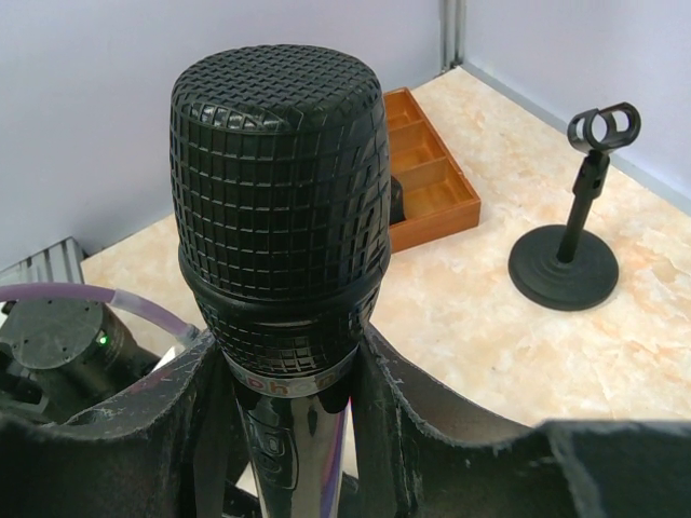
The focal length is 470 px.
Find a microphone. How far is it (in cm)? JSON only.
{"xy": [280, 157], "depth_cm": 7.1}
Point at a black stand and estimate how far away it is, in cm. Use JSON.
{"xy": [564, 267], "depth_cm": 51.6}
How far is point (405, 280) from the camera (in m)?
0.575
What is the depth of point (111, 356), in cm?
27.8
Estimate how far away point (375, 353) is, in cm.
11.0
